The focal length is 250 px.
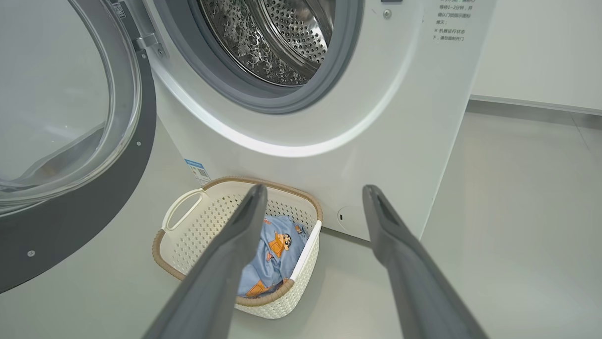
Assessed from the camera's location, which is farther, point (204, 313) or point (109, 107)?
point (109, 107)

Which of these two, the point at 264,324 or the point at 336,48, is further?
the point at 264,324

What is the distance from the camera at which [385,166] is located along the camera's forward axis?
0.371 m

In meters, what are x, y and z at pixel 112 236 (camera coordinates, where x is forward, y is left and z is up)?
(0.658, 0.510, -0.180)

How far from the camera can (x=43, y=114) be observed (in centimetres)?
35.5

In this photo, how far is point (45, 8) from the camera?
12.57 inches

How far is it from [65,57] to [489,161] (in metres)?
0.937

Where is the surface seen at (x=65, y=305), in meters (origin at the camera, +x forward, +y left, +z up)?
(0.515, 0.523, -0.301)

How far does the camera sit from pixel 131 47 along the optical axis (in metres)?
0.413

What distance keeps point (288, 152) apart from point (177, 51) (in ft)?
0.836

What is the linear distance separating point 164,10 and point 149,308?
54.9 centimetres

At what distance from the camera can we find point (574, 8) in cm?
61.2

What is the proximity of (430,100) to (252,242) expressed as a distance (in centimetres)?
28.1

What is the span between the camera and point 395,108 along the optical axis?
312 mm

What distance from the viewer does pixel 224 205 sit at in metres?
0.567

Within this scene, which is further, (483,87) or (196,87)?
(483,87)

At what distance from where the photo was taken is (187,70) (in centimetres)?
45.8
